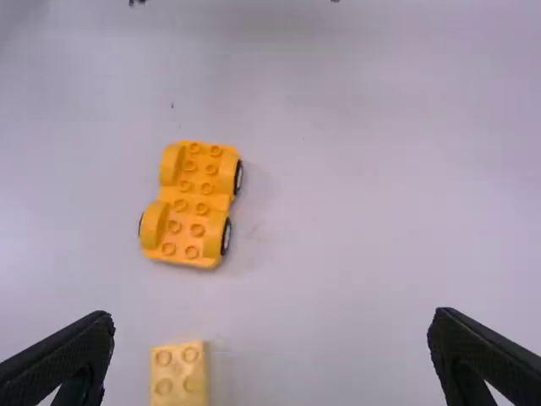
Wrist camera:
Q: Current distance from fingertips to the yellow plastic block seen at column 179, row 381?
A: 0.13 m
